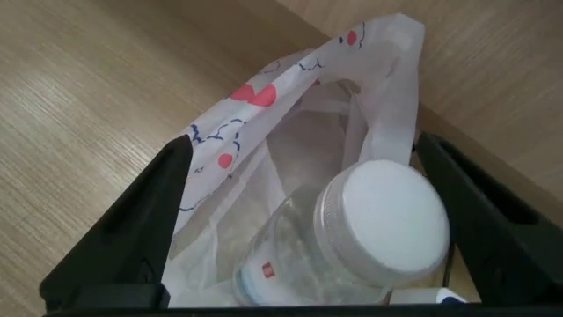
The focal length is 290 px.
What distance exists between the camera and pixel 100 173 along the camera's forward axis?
0.833ft

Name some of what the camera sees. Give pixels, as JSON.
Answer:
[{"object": "clear bottle", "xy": [386, 219]}]

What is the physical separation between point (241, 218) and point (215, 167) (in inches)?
2.96

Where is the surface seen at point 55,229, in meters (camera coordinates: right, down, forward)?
(-0.177, 0.056, 0.223)

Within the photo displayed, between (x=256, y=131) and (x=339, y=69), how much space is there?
0.13 meters

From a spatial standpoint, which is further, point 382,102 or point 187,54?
point 187,54

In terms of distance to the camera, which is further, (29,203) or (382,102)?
(382,102)

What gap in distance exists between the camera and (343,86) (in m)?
0.35

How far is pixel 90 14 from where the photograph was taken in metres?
0.35

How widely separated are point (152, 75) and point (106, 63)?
1.94 inches

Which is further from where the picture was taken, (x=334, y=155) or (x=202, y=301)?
(x=334, y=155)

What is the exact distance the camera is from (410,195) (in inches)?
3.48

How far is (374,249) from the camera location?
0.08 meters

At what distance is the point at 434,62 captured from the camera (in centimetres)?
37.1

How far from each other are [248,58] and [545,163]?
0.41m

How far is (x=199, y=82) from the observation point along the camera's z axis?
0.34 m

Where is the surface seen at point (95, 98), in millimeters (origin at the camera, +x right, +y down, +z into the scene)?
(-190, -61, 291)

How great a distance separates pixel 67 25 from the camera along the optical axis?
0.33 metres
